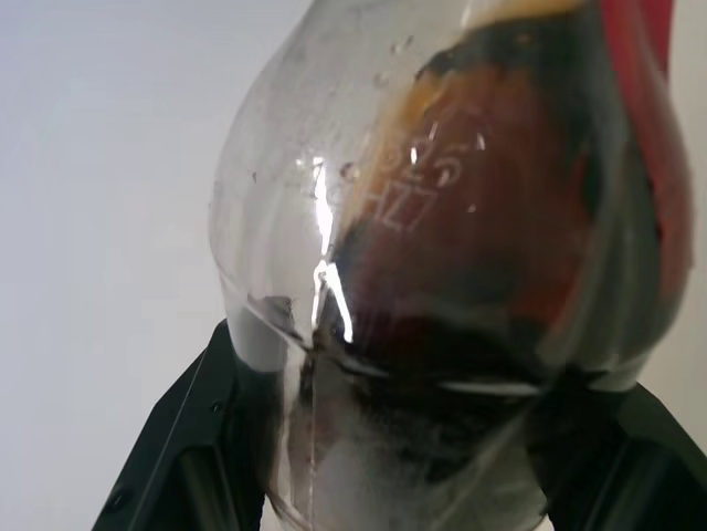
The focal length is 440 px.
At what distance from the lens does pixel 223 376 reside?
0.226ft

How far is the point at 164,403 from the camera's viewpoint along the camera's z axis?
66 millimetres

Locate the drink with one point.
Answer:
(475, 242)

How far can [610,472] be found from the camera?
0.07 metres
